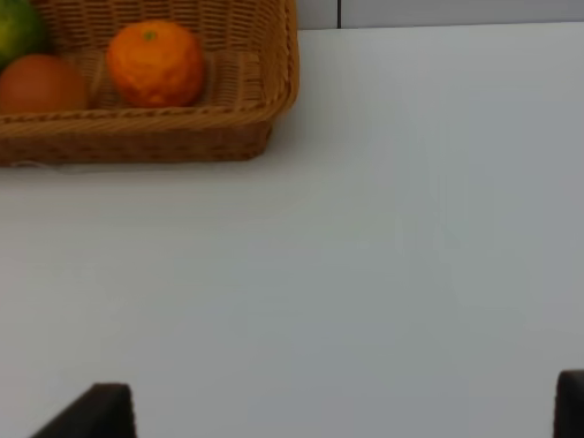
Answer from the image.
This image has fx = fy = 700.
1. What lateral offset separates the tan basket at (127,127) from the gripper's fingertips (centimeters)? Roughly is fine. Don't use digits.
Left: thirteen centimetres
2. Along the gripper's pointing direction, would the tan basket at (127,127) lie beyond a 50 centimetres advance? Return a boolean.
False
